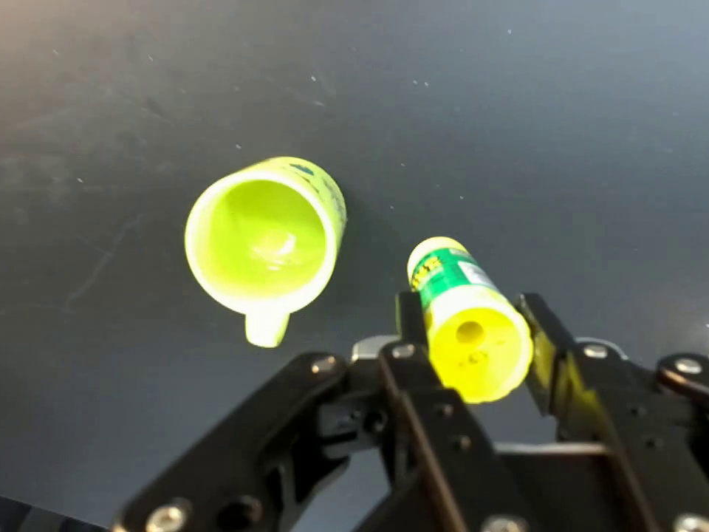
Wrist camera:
Compute the depth of the mug seen at (260, 244) in camera coordinates. Answer in cm. Leave out the unit. 40.5
The point at (442, 190) is how far from the camera, in cm? Leave out the unit. 39.1
Estimate the camera's range to the point at (295, 224). Answer in cm. Leave out the unit. 40.0
Distance from camera: which is greater, the point at (279, 411) or the point at (540, 174)? point at (540, 174)
Please tell me the depth of the point at (233, 338) as seen from the camera. Answer in cm. Leave out the unit. 43.6
What's the range from the camera to the point at (130, 485), in cm? Leave out the unit. 48.6
the depth at the point at (574, 364), in cm? Leave out the unit. 12.2
